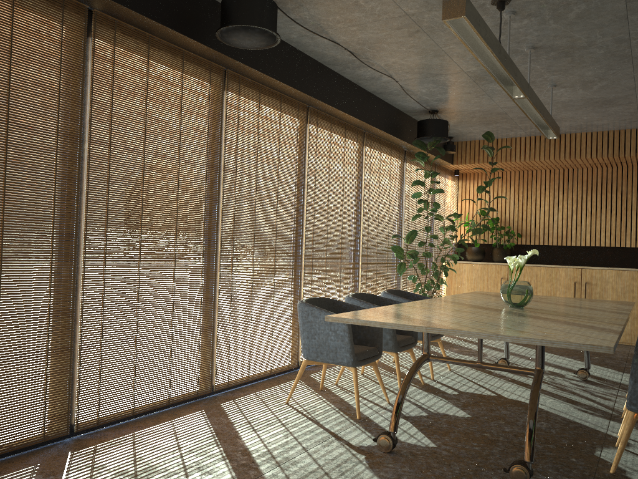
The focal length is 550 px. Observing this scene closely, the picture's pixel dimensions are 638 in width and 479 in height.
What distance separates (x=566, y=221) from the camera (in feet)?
33.8

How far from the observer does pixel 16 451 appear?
141 inches

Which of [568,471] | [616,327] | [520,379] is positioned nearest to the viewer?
[568,471]

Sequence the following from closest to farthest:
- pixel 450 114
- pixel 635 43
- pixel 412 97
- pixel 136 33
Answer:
pixel 136 33, pixel 635 43, pixel 412 97, pixel 450 114

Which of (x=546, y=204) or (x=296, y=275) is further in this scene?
(x=546, y=204)

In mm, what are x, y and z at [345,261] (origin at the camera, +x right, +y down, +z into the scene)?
(350, 284, 7302)

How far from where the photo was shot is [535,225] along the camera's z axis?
35.3 ft

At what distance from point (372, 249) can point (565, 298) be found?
8.72 ft

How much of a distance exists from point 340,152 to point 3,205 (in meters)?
4.40

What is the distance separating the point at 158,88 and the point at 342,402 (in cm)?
318

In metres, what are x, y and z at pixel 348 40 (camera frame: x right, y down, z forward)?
(0.30, -1.99, 5.51)

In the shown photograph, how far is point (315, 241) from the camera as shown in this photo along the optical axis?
665 centimetres

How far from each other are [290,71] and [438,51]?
5.11 ft

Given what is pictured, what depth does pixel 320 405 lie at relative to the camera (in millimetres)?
4957

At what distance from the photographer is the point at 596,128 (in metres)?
8.82

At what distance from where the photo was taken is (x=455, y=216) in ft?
30.3

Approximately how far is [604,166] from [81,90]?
29.4 feet

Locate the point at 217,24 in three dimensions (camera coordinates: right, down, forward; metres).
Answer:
(-0.87, -1.84, 4.75)

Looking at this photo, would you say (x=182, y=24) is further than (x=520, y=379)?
No

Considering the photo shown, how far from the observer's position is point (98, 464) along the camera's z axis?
346cm

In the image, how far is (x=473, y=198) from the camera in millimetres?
11195

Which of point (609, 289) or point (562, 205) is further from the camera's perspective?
point (562, 205)

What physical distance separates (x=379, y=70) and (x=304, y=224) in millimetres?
1982
